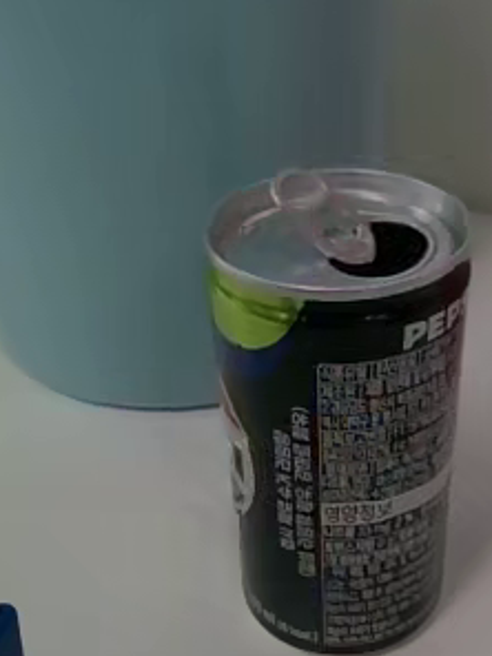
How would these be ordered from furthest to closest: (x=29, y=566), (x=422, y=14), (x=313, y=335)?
(x=422, y=14) > (x=29, y=566) > (x=313, y=335)

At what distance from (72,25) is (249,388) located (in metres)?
0.12

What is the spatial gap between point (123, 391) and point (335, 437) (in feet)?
0.45

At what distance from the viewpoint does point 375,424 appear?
6.44 inches

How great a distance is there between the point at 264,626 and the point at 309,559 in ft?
0.12

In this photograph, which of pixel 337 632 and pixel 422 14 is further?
pixel 422 14

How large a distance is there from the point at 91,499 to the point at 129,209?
85mm

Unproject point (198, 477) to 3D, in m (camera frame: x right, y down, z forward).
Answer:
(-0.014, 0.045, 0.263)

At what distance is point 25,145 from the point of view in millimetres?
251

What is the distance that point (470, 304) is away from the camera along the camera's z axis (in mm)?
337

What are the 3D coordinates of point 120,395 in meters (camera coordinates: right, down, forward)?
(-0.041, 0.023, 0.292)

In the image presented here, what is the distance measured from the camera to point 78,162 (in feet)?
0.81

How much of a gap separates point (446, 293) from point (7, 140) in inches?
5.85

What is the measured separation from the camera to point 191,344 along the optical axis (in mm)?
278

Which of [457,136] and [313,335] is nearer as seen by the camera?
[313,335]

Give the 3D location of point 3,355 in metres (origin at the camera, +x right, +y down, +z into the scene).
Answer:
(-0.088, 0.011, 0.329)

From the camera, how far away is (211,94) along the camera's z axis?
0.24 meters

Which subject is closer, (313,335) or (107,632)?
(313,335)

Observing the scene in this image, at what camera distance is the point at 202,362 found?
0.28 metres

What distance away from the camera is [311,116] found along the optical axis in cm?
25.4

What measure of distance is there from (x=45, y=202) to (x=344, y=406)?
134 millimetres

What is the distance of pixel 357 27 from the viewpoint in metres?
0.25

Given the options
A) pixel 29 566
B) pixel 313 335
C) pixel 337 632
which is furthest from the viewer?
pixel 29 566
